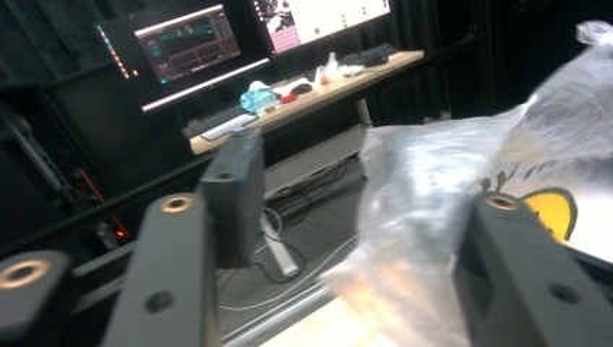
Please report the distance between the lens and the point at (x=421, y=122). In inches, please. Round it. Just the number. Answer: 93
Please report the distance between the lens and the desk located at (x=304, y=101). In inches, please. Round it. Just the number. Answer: 46
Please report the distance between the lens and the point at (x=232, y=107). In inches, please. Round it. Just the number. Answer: 55
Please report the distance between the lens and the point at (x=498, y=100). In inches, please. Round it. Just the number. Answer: 50
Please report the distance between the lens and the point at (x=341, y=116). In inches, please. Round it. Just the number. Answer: 70
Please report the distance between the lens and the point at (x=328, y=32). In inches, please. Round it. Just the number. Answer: 58
